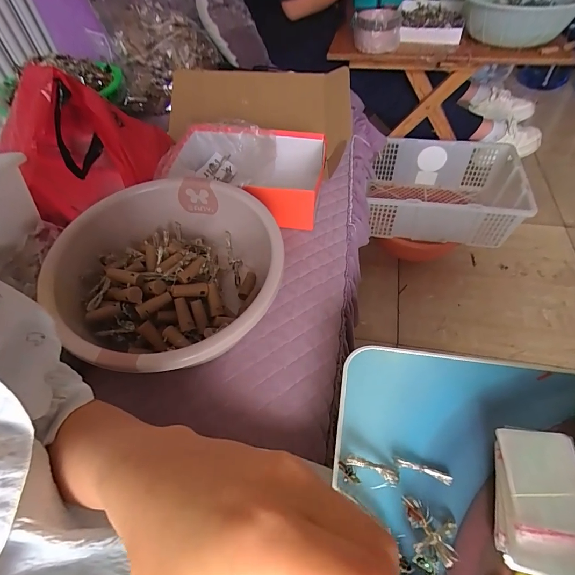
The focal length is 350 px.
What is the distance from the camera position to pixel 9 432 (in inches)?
7.90

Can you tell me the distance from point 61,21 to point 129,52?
329 millimetres

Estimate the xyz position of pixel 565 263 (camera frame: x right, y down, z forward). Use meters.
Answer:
(0.863, -0.074, 1.081)

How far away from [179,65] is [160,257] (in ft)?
2.081

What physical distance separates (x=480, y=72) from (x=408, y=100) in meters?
0.841

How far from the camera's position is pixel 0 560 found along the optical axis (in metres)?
0.188

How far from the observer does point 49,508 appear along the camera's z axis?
217mm

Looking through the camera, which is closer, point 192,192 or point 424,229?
point 192,192

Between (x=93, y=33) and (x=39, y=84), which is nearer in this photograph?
(x=39, y=84)

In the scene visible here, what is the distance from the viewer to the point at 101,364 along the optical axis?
0.412m

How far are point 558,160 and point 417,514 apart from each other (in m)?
1.574

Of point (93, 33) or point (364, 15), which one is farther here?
point (93, 33)

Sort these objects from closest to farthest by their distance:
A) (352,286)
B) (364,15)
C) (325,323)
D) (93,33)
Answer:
1. (325,323)
2. (352,286)
3. (364,15)
4. (93,33)

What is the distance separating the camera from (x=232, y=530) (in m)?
0.108

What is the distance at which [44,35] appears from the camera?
3.617ft

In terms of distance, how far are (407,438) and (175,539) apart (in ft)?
1.124

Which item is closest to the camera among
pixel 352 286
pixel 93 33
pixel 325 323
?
pixel 325 323

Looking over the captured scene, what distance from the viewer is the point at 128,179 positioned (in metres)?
0.685

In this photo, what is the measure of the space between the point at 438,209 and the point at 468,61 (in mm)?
372

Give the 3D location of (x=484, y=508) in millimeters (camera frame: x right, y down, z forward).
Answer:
(196, 219, 345)

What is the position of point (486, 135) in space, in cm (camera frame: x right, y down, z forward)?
(67.6, -51.7, 118.4)

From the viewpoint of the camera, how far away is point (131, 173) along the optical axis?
68.6cm

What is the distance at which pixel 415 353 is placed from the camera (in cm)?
45.5
